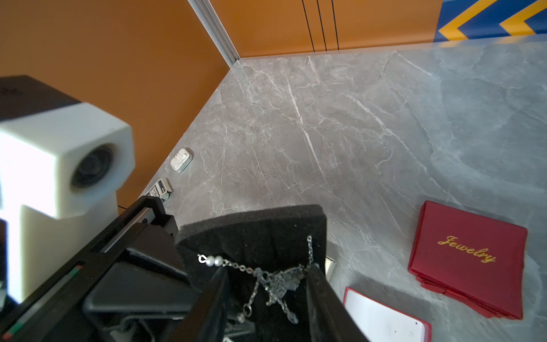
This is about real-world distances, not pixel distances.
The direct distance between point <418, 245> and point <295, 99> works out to 0.363 m.
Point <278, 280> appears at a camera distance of 0.091 m.
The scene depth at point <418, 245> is 0.229 m.
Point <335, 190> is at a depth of 0.325 m.
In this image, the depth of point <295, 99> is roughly 0.474 m.
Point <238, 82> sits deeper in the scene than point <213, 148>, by 0.109 m.
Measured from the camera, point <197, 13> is 0.622 m away.
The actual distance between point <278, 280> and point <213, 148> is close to 0.467 m.
